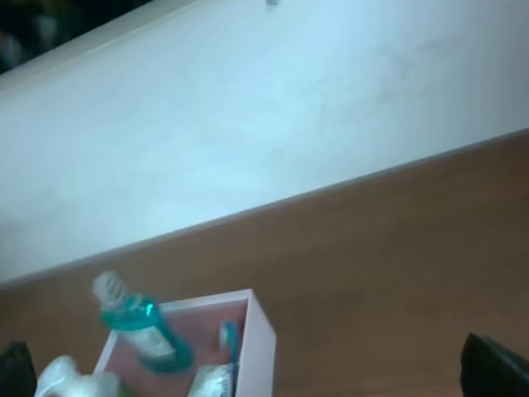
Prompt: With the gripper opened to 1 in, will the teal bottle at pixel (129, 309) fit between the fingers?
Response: no

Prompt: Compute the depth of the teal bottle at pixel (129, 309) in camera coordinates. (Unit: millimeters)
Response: approx. 484 mm

